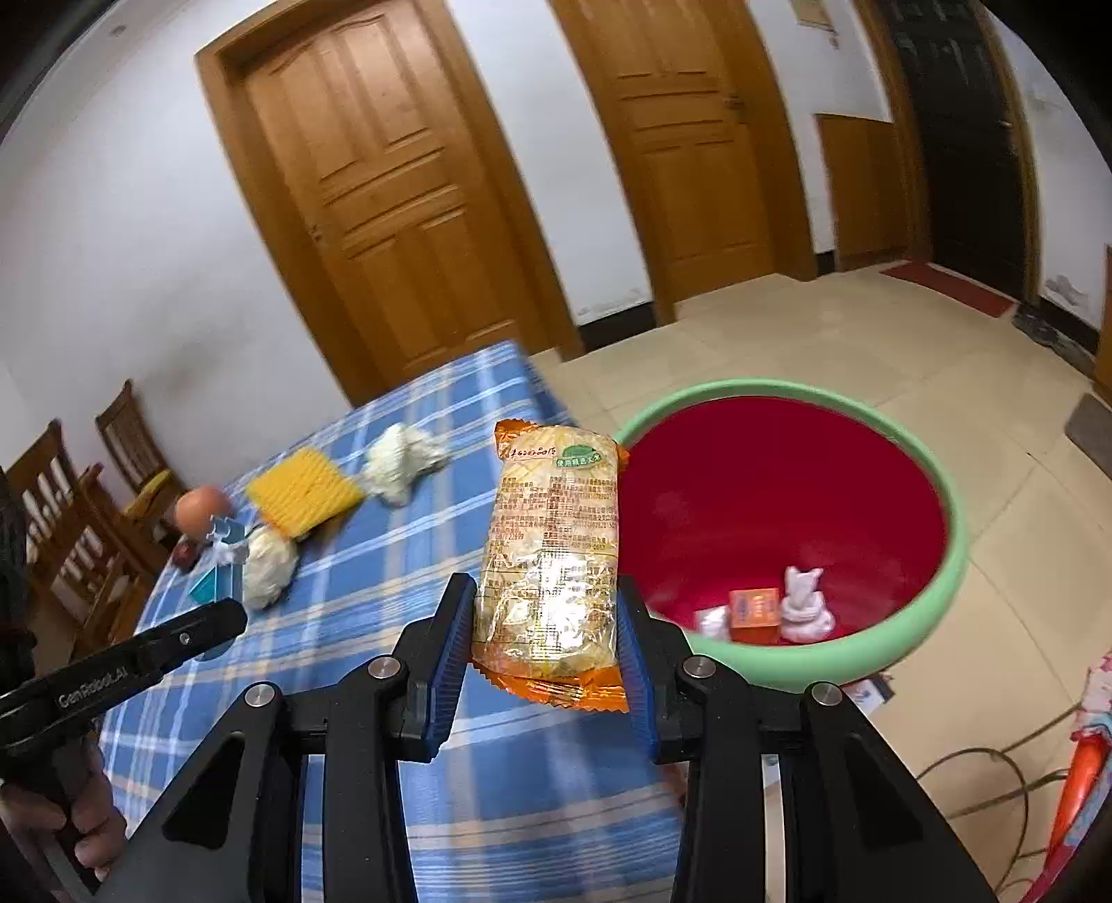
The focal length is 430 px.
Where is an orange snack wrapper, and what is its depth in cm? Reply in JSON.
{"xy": [550, 556], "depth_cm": 11.6}
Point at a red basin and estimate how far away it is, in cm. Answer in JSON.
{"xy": [828, 667], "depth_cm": 12.9}
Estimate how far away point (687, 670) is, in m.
0.075
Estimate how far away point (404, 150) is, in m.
1.283
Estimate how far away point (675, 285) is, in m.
1.840
